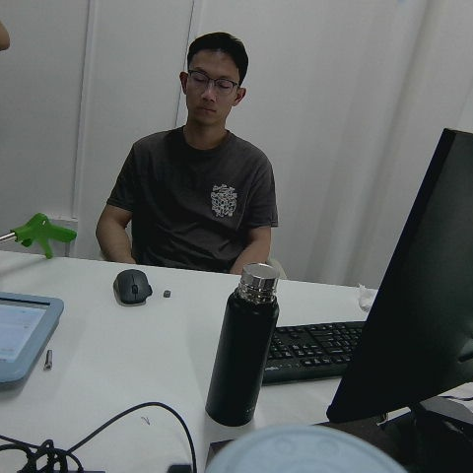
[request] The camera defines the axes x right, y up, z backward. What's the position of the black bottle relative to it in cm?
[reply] [0.0, -9.5, -57.7]
